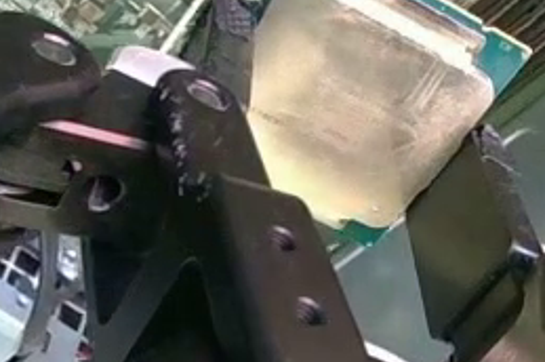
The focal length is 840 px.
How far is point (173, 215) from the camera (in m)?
0.10
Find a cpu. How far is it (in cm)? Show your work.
Position in the image: (362, 89)
Edge pixels: (252, 36), (453, 152)
Span in pixels = sqrt((453 - 252)^2 + (152 - 36)^2) = 232 px
Physical span ≈ 4.1 cm
Distance = focal length * physical span / span in pixels = 840 * 4.1 / 232 = 14.8 cm
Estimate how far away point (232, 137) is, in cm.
10.7
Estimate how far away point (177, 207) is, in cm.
9.6
